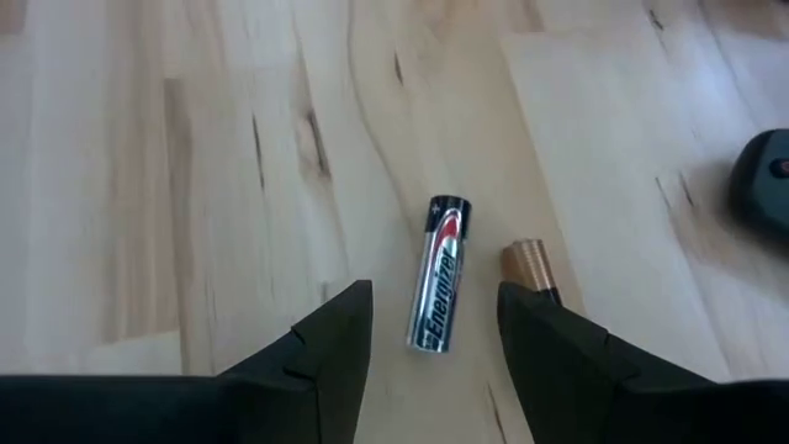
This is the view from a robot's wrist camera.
What's the distance from the claw tips to the silvery cylindrical battery at (432,312)?
(a) 2.3 inches
(b) 1.1 inches
(c) 0.5 inches
Answer:
(c) 0.5 inches
